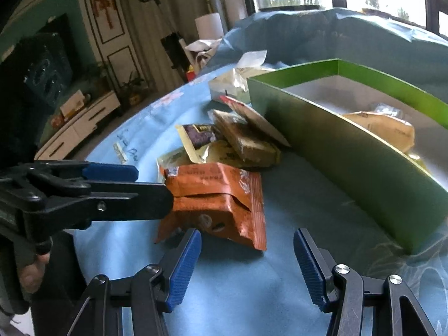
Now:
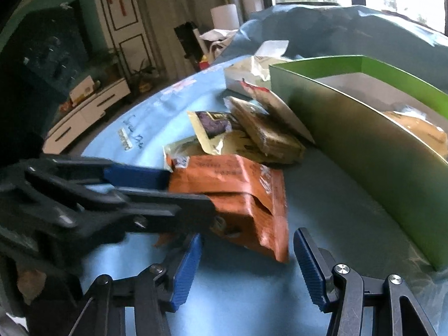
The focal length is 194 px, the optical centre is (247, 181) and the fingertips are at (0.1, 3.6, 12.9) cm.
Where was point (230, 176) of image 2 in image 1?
[212, 180]
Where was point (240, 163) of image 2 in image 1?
[221, 169]
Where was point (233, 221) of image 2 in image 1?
[217, 217]
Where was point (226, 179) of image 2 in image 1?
[210, 183]
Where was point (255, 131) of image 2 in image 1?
[234, 140]
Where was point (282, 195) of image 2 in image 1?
[259, 194]
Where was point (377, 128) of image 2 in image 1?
[347, 134]
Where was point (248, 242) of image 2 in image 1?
[230, 234]
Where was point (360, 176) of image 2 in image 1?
[332, 174]
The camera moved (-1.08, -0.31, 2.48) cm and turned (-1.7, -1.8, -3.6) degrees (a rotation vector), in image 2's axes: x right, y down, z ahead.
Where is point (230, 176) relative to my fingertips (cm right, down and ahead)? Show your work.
In image 1: (212, 180)
Lens distortion: small
Corrected for the turn = (212, 180) rotated by (1.7, 1.8, 3.6) degrees = (219, 172)
Disparity in x = 219 - 230 = -11 px
Pixels from centre = 219 - 247 = -28 px
Depth = (focal length * move right - pixels from centre * move ahead) / disparity = (194 * (-1.08) - (-28) * 2.48) / (-11) = (-209.52 - (-69.44)) / (-11) = -140.08 / (-11) = 12.7 cm
Right of the camera = (x - centre x) * depth / focal length = (230 - 247) * 12.7 / 194 = -1.1 cm
Down from the camera = (y - centre y) * depth / focal length = (176 - 181) * 12.7 / 194 = -0.3 cm
From the fingertips = (right, down, depth) - fingertips = (-1.1, -0.3, 12.7) - (0.1, 3.6, 12.9) = (-1.2, -3.9, -0.2) cm
Would closing now pinch that exact spot? no
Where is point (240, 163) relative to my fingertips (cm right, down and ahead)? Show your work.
In image 1: (221, 169)
Lens distortion: small
Corrected for the turn = (221, 169) rotated by (1.7, 1.8, 3.6) degrees = (228, 162)
Disparity in x = 228 - 240 = -12 px
Pixels from centre = 228 - 247 = -19 px
Depth = (focal length * move right - pixels from centre * move ahead) / disparity = (194 * (-1.08) - (-19) * 2.48) / (-12) = (-209.52 - (-47.12)) / (-12) = -162.4 / (-12) = 13.5 cm
Right of the camera = (x - centre x) * depth / focal length = (240 - 247) * 13.5 / 194 = -0.5 cm
Down from the camera = (y - centre y) * depth / focal length = (163 - 181) * 13.5 / 194 = -1.3 cm
From the fingertips = (right, down, depth) - fingertips = (-0.5, -1.3, 13.5) - (0.1, 3.6, 12.9) = (-0.6, -4.9, 0.6) cm
Would closing now pinch that exact spot? no
